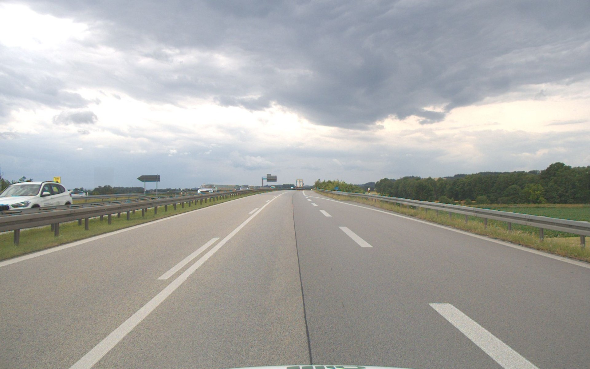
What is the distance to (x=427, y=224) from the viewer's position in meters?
19.6

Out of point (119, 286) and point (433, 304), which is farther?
point (119, 286)

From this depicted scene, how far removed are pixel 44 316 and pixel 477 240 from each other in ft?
37.8

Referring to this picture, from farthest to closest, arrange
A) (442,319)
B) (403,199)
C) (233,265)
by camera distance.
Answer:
(403,199) → (233,265) → (442,319)

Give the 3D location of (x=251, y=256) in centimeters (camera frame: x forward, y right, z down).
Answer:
(1055, -103, 151)

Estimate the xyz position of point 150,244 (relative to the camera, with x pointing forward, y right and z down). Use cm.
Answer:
(1237, -372, 149)

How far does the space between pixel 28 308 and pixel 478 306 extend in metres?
5.56

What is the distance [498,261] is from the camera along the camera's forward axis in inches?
402

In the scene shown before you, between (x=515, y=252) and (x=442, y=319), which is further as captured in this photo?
(x=515, y=252)

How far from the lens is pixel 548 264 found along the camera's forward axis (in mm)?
9812

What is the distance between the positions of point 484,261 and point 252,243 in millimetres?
5683

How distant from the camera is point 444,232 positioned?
16496 mm

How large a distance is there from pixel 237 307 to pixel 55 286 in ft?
9.67

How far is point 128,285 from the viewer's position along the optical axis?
742 cm

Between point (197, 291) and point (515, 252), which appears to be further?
point (515, 252)

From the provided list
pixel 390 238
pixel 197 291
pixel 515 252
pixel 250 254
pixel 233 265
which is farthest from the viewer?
pixel 390 238

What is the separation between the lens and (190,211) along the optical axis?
26.5 m

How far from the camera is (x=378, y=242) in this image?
13.3m

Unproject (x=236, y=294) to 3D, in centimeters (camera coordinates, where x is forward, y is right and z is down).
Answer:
(695, -89, 151)

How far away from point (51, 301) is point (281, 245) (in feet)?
21.6

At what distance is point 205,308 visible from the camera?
611 cm

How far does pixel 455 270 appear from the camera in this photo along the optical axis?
9013 millimetres

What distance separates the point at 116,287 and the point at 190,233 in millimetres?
7927
